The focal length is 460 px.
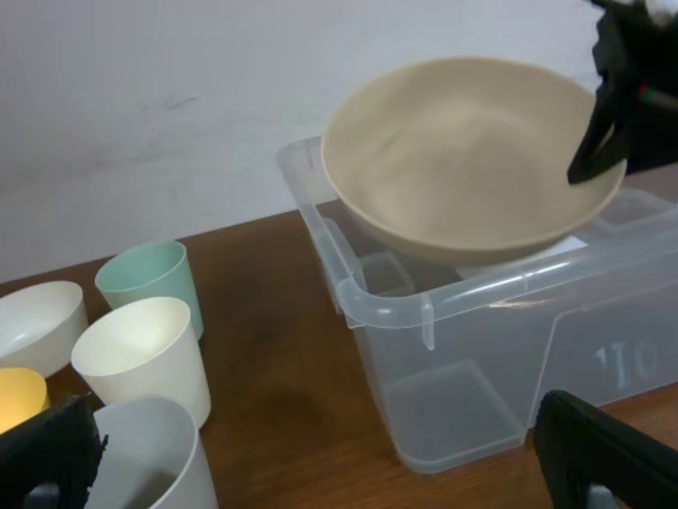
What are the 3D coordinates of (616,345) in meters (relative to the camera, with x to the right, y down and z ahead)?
(0.151, 0.050, 0.253)

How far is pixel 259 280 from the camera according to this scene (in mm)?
480

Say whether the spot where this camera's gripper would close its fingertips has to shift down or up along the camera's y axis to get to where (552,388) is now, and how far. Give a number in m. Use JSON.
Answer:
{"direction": "down", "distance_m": 0.041}

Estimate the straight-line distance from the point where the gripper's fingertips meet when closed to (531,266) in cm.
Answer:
13.5

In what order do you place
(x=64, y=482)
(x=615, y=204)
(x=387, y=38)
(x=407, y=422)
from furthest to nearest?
(x=387, y=38)
(x=615, y=204)
(x=407, y=422)
(x=64, y=482)

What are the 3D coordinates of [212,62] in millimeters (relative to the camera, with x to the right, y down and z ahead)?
(-147, -222, 525)

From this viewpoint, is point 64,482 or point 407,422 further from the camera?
point 407,422

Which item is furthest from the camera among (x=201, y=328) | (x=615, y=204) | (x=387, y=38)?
(x=387, y=38)

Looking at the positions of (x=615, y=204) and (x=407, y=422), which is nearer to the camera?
(x=407, y=422)

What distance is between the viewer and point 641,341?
259 mm

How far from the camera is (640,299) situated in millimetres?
235

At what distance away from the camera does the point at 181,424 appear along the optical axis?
0.737 ft

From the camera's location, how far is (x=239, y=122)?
1.836 ft

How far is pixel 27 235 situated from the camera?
0.551 m

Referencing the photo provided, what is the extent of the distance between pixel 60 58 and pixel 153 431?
44.4 cm

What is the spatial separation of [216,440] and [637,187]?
1.593 feet

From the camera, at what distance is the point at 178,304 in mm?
309

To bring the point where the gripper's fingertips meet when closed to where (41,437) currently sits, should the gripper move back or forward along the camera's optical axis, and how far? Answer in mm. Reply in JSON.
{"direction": "back", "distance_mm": 20}

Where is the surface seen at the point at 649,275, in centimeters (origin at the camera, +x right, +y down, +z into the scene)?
(15.0, 1.0, 22.6)

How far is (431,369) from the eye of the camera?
0.221m

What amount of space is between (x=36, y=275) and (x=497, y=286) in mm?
593

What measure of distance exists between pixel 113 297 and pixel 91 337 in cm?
5.7

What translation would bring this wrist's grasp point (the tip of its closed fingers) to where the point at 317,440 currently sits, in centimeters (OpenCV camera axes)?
(-1.0, 8.8, 20.4)

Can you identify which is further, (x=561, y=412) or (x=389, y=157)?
(x=389, y=157)

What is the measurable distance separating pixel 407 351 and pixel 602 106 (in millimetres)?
188

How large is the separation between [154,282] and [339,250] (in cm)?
18.3

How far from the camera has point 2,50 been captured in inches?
18.38
